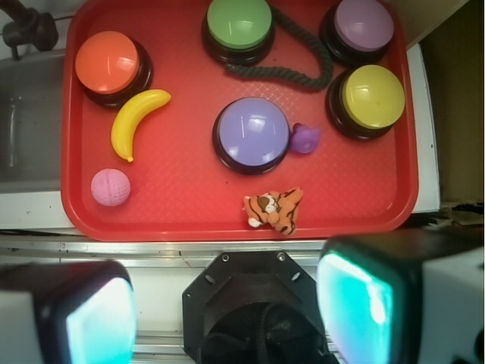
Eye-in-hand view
Exceeds 0.06 m in width: the pink ball seen at (111, 187)?
Nope.
Is the pink ball seen at (111, 187) nearer the camera than the red tray seen at (190, 216), or is it the reverse?
The pink ball.
How far off is the pink button seen at (364, 26) from whoever took this picture?
0.279 m.
Depth to the yellow button seen at (373, 98), please.
0.275 m.
What's the 3D distance the red tray seen at (190, 216) to the pink button seen at (364, 26)?
0.305 m.
